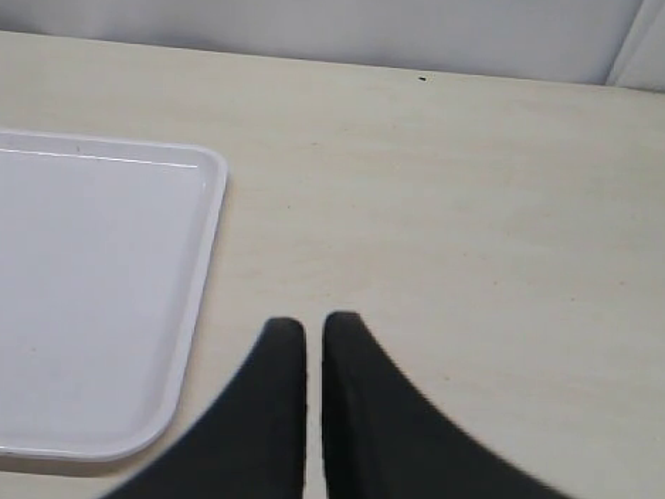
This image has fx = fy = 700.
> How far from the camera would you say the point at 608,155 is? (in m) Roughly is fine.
0.60 meters
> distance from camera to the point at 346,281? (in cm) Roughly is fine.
44 centimeters
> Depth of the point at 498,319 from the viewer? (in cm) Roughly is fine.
42 centimeters
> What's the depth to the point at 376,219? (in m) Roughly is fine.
0.49 meters
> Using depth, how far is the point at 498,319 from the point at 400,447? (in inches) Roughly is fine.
14 inches
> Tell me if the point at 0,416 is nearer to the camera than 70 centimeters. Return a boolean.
True
